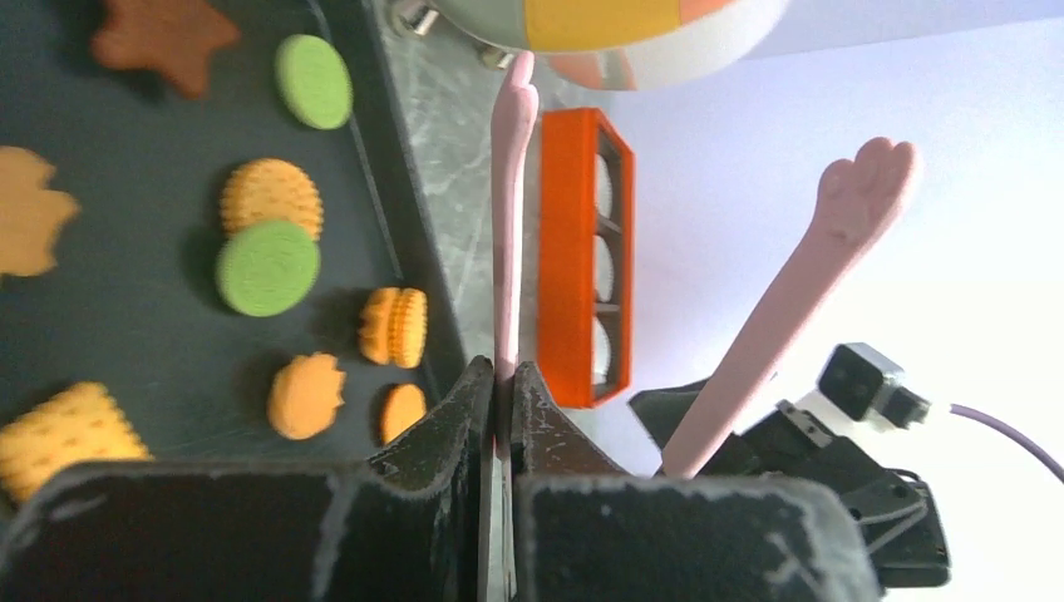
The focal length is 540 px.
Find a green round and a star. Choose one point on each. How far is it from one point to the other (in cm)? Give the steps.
Green round: pixel (271, 257), depth: about 23.0 cm
Star: pixel (161, 36), depth: about 18.6 cm
Gap in the image plane: about 7.5 cm
Depth gap = 23.0 - 18.6 = 4.4 cm
Total distance = sqrt(gap in the image plane^2 + depth gap^2) = sqrt(7.5^2 + 4.4^2) = 8.7 cm
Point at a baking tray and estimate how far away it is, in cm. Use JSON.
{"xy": [119, 320], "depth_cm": 19.2}
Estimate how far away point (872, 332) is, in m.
0.740
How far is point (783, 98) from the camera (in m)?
0.812
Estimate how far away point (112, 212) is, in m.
0.189
